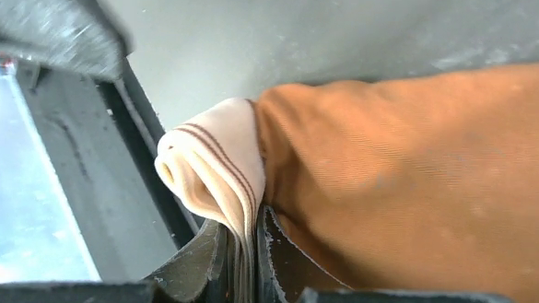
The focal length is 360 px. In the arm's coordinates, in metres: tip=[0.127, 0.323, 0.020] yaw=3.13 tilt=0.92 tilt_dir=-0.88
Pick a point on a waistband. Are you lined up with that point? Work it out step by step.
Waistband: pixel (211, 170)
Spot straight below the gripper: (264, 205)
Gap right in the image: about 0.012 m (measured in the arm's xy plane; from this camera angle, the point appears left of the landing spot)
Gap up in the image: about 0.025 m
Image right, in the arm's axes = (cos(yaw), sin(yaw)) = (cos(3.13), sin(3.13)) = (-1.000, 0.012)
Image up, in the arm's axes = (-sin(yaw), cos(yaw)) = (-0.012, -1.000)
Move = gap right * image right + gap up * image up = 0.012 * (-1.000, 0.012) + 0.025 * (-0.012, -1.000) = (-0.012, -0.025) m
Goal = tip + move = (0.127, 0.323) + (-0.012, -0.025) = (0.115, 0.298) m
Distance to move = sqrt((-0.012)^2 + (-0.025)^2) = 0.028 m
Lined up (within 0.02 m)? 0.028 >= 0.02, so no
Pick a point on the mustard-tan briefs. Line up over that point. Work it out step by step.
Mustard-tan briefs: pixel (403, 170)
Spot straight below the gripper: (264, 205)
Gap right in the image: about 0.061 m
Gap up in the image: about 0.027 m
Image right, in the arm's axes = (cos(yaw), sin(yaw)) = (cos(3.13), sin(3.13)) = (-1.000, 0.012)
Image up, in the arm's axes = (-sin(yaw), cos(yaw)) = (-0.012, -1.000)
Move = gap right * image right + gap up * image up = 0.061 * (-1.000, 0.012) + 0.027 * (-0.012, -1.000) = (-0.061, -0.026) m
Goal = tip + move = (0.127, 0.323) + (-0.061, -0.026) = (0.066, 0.297) m
Distance to move = sqrt((-0.061)^2 + (-0.026)^2) = 0.066 m
Lined up before the move (within 0.02 m)? 0.066 >= 0.02, so no
